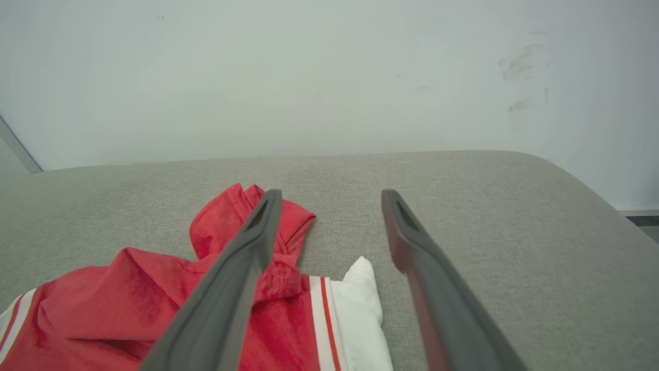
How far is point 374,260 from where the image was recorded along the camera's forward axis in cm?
23.9

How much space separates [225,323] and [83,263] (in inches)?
12.66

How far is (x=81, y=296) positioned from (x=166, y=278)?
61mm

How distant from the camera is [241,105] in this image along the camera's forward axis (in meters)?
0.587

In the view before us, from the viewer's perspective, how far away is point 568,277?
0.692 ft

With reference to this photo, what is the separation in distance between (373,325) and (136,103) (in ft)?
2.403

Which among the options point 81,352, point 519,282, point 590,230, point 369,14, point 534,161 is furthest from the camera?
point 369,14

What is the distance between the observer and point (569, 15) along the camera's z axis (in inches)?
16.86

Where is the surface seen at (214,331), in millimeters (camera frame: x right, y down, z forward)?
(-26, 35, 57)

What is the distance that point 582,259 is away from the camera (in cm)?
22.4

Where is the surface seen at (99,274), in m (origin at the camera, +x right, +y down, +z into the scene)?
(-0.201, 0.080, 0.211)

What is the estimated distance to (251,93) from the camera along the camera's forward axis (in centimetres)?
56.9

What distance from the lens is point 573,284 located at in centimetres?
20.5

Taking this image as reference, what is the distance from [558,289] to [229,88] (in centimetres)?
63.5

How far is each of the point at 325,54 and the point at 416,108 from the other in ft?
0.747

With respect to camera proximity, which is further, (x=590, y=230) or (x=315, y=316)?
(x=590, y=230)

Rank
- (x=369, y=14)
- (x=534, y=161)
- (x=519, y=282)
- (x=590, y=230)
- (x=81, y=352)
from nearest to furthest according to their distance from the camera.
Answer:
(x=81, y=352) < (x=519, y=282) < (x=590, y=230) < (x=534, y=161) < (x=369, y=14)

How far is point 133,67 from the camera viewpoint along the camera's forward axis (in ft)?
1.850

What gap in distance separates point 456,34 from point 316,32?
0.270m

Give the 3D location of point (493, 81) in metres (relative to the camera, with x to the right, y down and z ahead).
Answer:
(0.340, -0.208, 0.504)

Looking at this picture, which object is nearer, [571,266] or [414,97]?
[571,266]

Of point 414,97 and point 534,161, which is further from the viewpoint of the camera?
point 414,97

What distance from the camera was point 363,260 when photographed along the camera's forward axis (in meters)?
0.228
